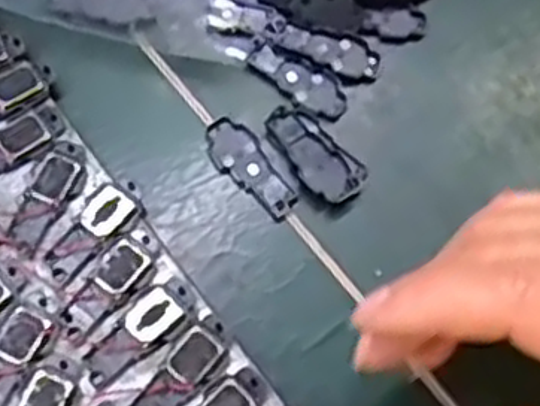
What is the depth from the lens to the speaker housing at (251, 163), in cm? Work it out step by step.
Edges: (208, 125), (292, 210)
True size parallel to the image plane ≈ 4.0 cm
Apparent size = sqrt((292 - 208)^2 + (210 - 125)^2) = 120 px
Focal length ≈ 960 px
Distance from the camera = focal length * true size / apparent size = 960 * 4.0 / 120 = 32.0 cm
